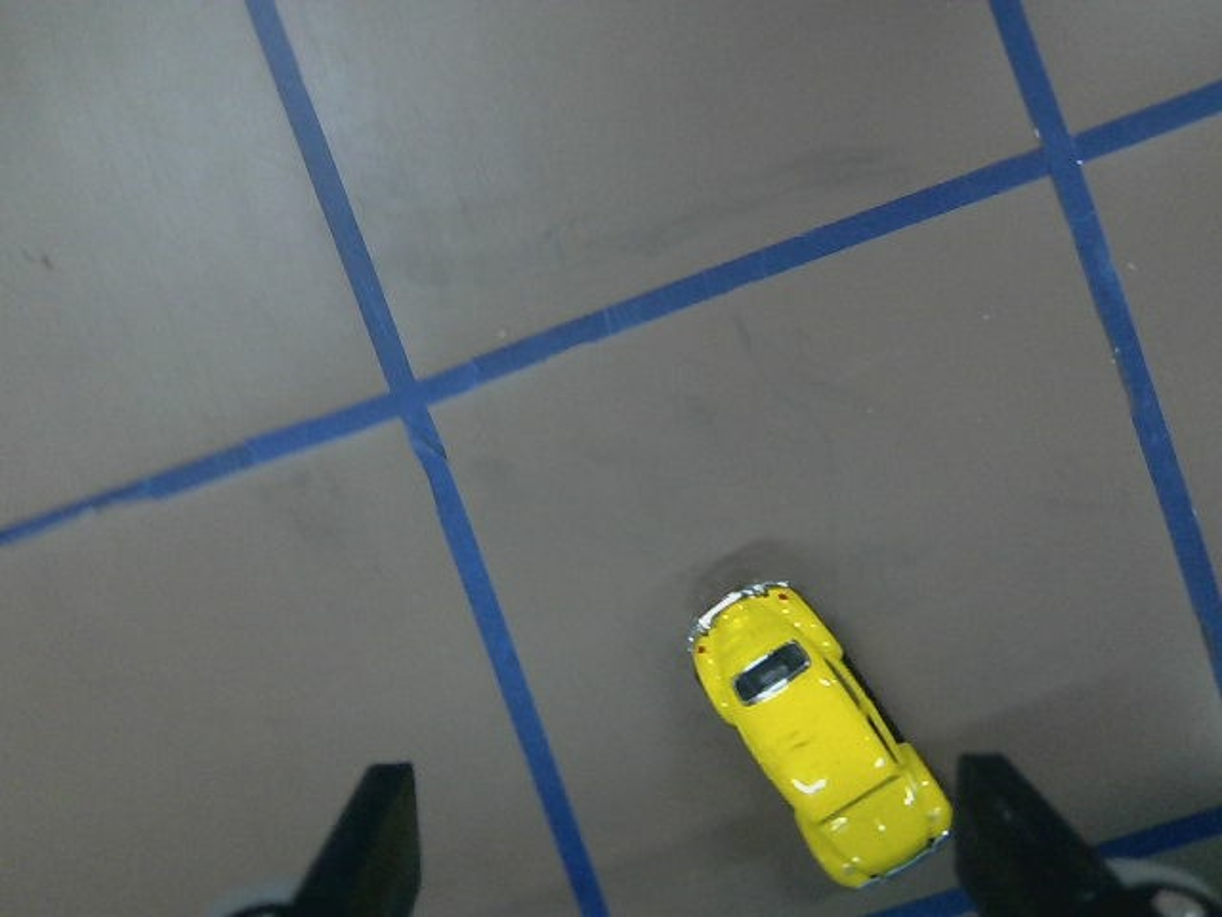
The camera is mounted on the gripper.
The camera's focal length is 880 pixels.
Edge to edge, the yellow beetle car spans 4.3 cm.
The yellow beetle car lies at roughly 28.5 cm from the camera.
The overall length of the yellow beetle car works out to 10.5 cm.
